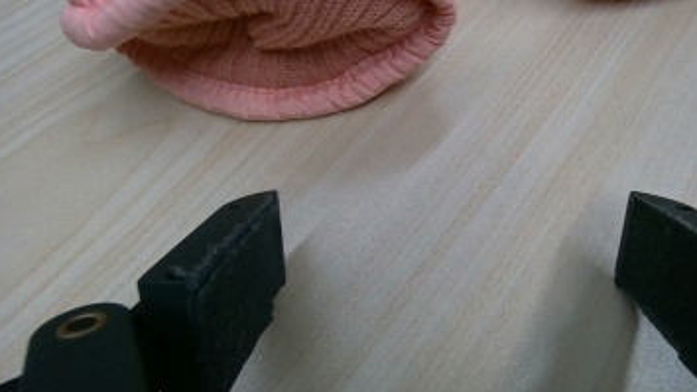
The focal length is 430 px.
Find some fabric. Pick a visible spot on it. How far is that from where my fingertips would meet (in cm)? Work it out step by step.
Where the fingertips would meet: pixel (450, 217), depth ≈ 11.4 cm
Fabric: pixel (276, 36), depth ≈ 10.5 cm
Forward = object depth - fingertip depth = 10.5 - 11.4 = -0.9 cm
Right of the fingertips ≈ -4.3 cm
Down from the fingertips ≈ -4.5 cm
Straight-line distance = √(forward² + right² + down²) = √((-0.9)² + (-4.3)² + (-4.5)²) = 6.3 cm
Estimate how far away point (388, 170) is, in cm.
11.7
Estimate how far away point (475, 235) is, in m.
0.108
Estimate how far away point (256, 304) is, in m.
0.077
